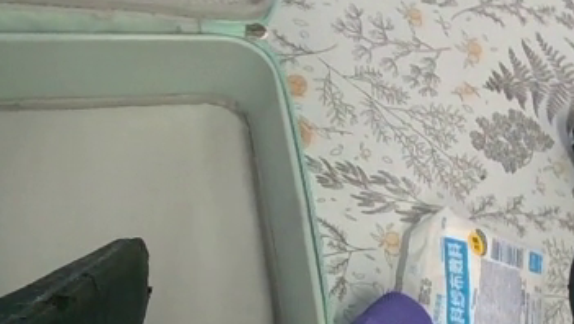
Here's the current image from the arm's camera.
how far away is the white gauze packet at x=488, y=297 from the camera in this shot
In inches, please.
18.5 in
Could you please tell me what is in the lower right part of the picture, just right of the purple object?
A white gauze packet
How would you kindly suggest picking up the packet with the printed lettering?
Please grip it gently by its sides so that the wrapping isn't crushed or torn.
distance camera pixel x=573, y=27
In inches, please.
24.4 in
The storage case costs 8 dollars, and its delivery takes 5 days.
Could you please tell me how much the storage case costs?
The storage case costs 8 dollars.
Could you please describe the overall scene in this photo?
An open, pale green case with a light grey interior takes up the left side of the view. It rests on a surface with a botanical pattern of grey leaves and orange accents. A white packet with blue printing and part of a purple object are near the bottom right.
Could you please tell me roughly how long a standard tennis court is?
A standard tennis court is about 23.8 metres (78 feet) long.
